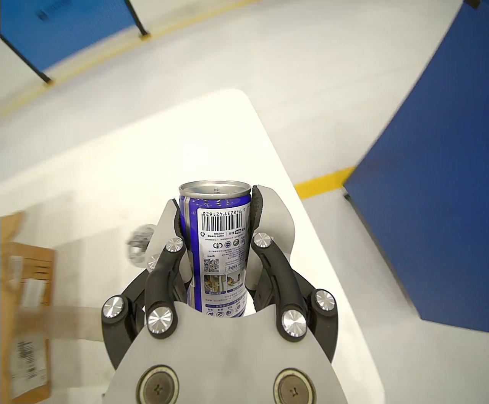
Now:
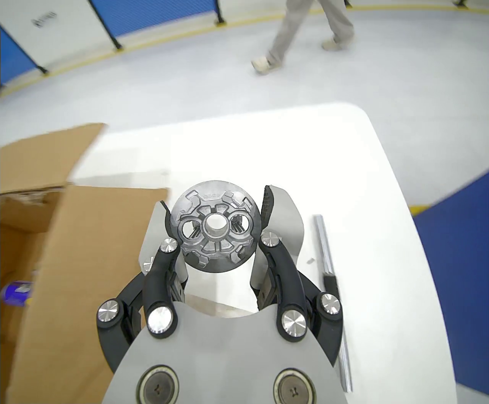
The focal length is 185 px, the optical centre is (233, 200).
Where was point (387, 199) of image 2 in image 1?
[267, 168]
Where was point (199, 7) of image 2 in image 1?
[120, 23]
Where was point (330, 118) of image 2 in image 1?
[215, 105]
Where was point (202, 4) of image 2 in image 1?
[122, 20]
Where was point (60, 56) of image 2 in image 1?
out of view
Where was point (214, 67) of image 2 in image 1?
[147, 80]
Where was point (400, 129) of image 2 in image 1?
[330, 100]
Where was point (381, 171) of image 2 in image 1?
[260, 144]
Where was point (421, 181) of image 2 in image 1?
[358, 142]
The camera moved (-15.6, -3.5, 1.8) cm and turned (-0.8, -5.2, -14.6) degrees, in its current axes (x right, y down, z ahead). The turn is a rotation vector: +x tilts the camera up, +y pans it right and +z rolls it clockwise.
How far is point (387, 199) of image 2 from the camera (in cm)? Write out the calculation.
Same point in image 1: (267, 168)
Lens distortion: too large to triangulate
Depth by eye ≈ 28.4 cm
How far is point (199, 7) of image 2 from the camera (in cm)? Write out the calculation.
Same point in image 1: (120, 23)
Lens distortion: too large to triangulate
Depth by eye ≈ 193.9 cm
